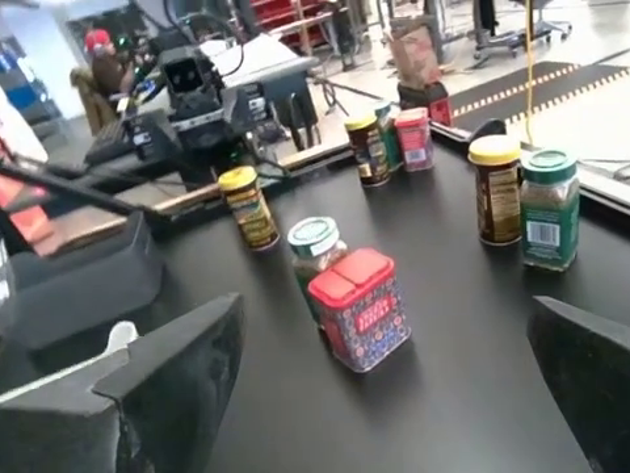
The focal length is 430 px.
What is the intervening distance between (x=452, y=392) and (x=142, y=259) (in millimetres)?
412

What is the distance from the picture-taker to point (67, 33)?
4069 mm

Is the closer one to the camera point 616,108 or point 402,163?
point 402,163

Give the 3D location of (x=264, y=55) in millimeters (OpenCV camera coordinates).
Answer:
(-134, -488, 1173)

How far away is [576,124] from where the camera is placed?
2.639 m

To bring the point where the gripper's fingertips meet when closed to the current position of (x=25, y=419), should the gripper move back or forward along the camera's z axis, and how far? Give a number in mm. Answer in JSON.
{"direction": "back", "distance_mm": 63}

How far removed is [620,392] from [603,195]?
18.04 inches

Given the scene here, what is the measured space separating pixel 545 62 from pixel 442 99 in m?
1.698

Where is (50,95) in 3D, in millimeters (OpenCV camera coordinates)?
(-2472, -1326, 4224)

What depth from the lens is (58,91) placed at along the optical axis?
13.861 feet

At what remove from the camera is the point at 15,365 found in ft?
1.766

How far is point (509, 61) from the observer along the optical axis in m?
4.431

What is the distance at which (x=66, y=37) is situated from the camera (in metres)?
4.093

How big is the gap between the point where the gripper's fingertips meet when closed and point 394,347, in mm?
273

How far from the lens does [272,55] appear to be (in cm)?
116.5

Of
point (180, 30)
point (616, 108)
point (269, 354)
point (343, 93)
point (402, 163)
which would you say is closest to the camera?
point (269, 354)

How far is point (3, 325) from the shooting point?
52.5cm

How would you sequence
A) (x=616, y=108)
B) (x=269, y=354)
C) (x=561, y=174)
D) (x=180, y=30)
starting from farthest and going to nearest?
(x=616, y=108), (x=180, y=30), (x=269, y=354), (x=561, y=174)

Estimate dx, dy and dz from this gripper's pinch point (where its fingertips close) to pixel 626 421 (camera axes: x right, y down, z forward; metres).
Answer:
(0.034, 0.013, -0.038)

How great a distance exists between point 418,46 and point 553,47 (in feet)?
7.382

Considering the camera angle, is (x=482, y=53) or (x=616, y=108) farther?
(x=482, y=53)

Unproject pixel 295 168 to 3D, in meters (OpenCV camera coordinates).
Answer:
(-0.034, -0.128, 0.817)

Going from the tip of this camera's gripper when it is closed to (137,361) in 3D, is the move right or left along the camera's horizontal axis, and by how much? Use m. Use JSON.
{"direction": "left", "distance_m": 0.048}

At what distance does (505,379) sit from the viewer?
31.0 centimetres

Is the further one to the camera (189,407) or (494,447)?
(494,447)

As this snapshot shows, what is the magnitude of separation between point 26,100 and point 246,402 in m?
4.783

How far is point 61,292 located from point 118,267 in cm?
6.9
